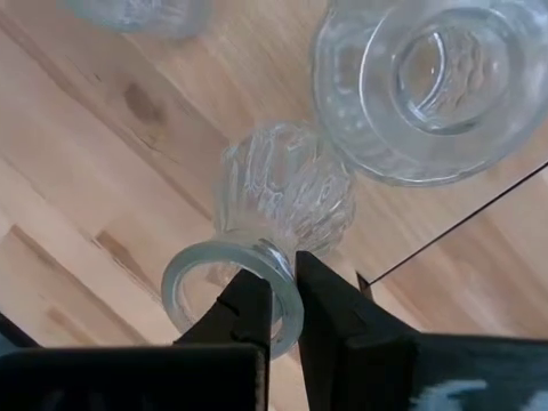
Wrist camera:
The estimated depth of the surface at (360, 61) from the camera is 7.0 in.
As the crow flies, the surface at (97, 73) to the surface at (51, 288) is 7.6 in.
Along the camera's viewing axis, the surface at (51, 288) is 12.2 in out.
The camera depth at the surface at (474, 106) is 7.2 in.
In camera coordinates, the surface at (97, 73) has a depth of 9.5 in.
Comparing the surface at (425, 21) with the surface at (151, 290), the nearer to the camera is the surface at (425, 21).
The picture puts the surface at (254, 31) at a depth of 7.2 in.
